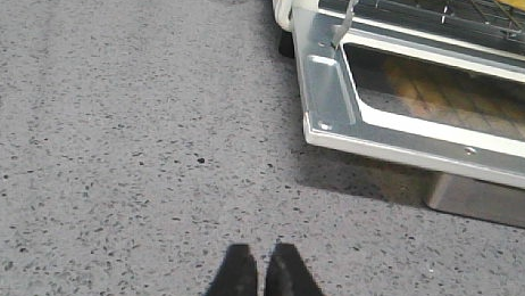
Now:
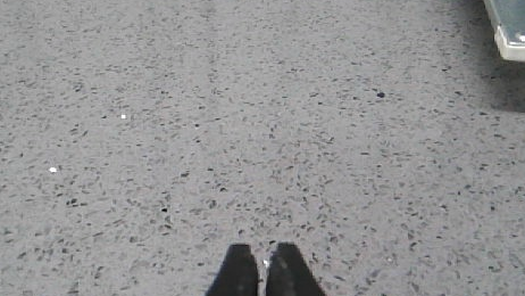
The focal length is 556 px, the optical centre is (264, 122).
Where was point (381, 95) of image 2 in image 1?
[201, 160]
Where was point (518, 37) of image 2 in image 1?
[320, 124]
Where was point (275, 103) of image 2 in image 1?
[95, 159]
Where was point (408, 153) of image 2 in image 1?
[216, 221]
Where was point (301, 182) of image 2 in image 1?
[108, 246]
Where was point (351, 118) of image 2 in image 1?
[169, 182]
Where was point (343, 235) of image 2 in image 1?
out of view
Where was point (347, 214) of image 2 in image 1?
[148, 281]
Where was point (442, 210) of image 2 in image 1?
hidden
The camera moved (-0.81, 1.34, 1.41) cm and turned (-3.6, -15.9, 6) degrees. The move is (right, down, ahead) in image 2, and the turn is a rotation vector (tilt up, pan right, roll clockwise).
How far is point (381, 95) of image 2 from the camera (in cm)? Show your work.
Same point in image 1: (201, 160)
Lens distortion: small
With the camera's turn undone = (201, 160) rotated by (3.6, 15.9, -6) degrees = (359, 123)
Disparity in y = 123 - 95 = 28 px
Pixels from centre = 123 - 122 = 1 px
Depth = (focal length · move down - pixels from centre · move ahead) / disparity = (556 · 1.34 - 1 · 1.41) / 28 = (745.04 - 1.41) / 28 = 743.63 / 28 = 26.6 cm
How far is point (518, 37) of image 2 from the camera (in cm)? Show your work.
Same point in image 1: (320, 124)
Lens distortion: small
With the camera's turn undone = (320, 124) rotated by (3.6, 15.9, -6) degrees = (483, 73)
Disparity in y = 73 - 37 = 36 px
Pixels from centre = 73 - 122 = -49 px
Depth = (focal length · move down - pixels from centre · move ahead) / disparity = (556 · 1.34 - (-49) · 1.41) / 36 = (745.04 - (-69.09)) / 36 = 814.13 / 36 = 22.6 cm
